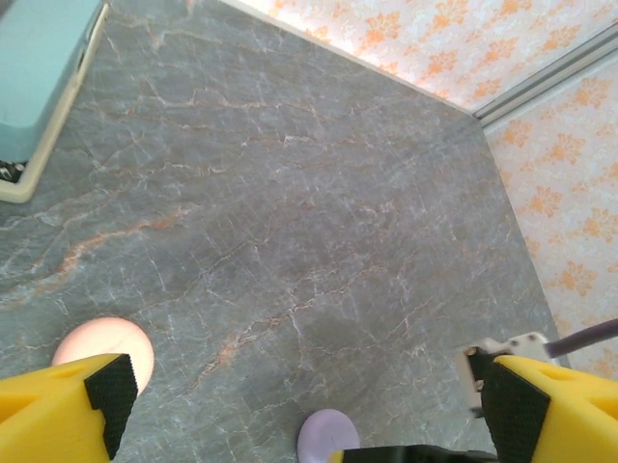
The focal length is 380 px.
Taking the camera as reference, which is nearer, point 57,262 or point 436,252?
point 57,262

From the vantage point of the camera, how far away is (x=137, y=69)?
297 mm

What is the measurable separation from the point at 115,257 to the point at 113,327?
0.051 meters

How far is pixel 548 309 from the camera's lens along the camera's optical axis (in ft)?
1.956

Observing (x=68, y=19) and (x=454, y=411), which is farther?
(x=454, y=411)

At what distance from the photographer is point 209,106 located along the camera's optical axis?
326mm

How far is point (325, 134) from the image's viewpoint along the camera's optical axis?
41.1cm

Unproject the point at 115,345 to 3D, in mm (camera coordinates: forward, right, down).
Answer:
(202, -101, 61)

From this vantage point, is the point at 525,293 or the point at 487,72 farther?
the point at 487,72

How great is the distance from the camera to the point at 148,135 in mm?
282

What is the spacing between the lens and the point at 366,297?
359 mm

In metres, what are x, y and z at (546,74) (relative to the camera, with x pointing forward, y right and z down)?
(0.649, 0.417, -0.272)

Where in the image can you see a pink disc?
(103, 349)

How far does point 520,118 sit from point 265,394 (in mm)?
701

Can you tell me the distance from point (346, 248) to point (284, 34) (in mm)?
259

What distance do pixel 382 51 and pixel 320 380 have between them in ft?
1.527

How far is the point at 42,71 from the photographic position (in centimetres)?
18.9

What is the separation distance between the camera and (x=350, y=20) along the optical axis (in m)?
0.487
